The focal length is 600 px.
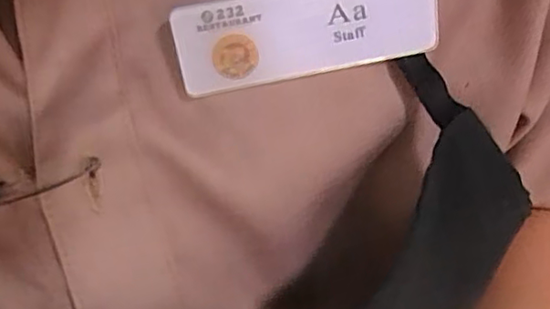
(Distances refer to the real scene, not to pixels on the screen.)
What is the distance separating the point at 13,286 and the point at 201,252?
52mm

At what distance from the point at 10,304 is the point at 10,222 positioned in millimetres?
23

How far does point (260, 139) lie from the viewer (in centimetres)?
17.9

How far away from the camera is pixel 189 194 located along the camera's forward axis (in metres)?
0.18

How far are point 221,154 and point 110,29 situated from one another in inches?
1.89

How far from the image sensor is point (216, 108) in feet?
0.58

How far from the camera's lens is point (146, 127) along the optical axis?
0.17 metres

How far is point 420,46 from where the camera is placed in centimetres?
17.9

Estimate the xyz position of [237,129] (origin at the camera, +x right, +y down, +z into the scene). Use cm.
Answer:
(-1.1, -0.7, 17.9)

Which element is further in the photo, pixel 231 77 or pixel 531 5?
pixel 531 5

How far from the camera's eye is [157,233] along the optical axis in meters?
0.18

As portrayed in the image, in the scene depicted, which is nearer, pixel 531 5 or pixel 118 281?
pixel 118 281

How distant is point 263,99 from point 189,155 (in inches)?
1.06

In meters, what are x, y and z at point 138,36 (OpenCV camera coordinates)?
(-0.040, -0.034, 0.177)

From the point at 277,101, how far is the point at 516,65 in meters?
0.09

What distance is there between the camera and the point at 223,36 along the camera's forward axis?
0.551 ft

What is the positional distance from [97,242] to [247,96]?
0.196 feet

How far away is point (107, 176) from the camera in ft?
0.57

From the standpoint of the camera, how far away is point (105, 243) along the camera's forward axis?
0.568 ft

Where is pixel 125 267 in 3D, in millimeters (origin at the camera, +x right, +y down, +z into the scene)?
(-43, 32, 174)
